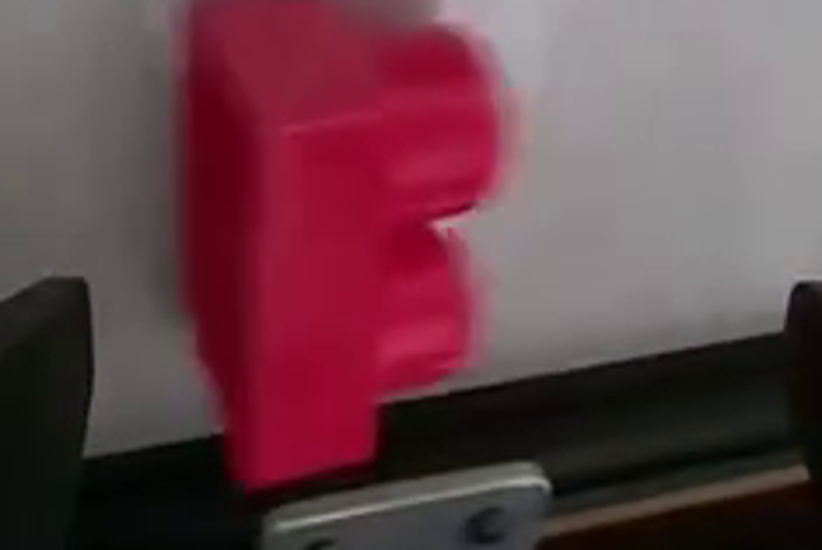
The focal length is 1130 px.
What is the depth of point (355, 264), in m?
0.13
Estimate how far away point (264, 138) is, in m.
0.12
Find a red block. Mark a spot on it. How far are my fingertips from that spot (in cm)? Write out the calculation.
Where the fingertips would meet: at (436, 352), depth ~ 10.9 cm
Red block: at (341, 106), depth ~ 12.3 cm
Ahead = object depth - fingertip depth = 12.3 - 10.9 = 1.4 cm
Right of the fingertips ~ -0.9 cm
Down from the fingertips ~ -2.4 cm
Total distance = sqrt(ahead**2 + right**2 + down**2) = sqrt(1.4**2 + (-0.9)**2 + (-2.4)**2) = 2.9 cm
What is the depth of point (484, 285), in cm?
19.3
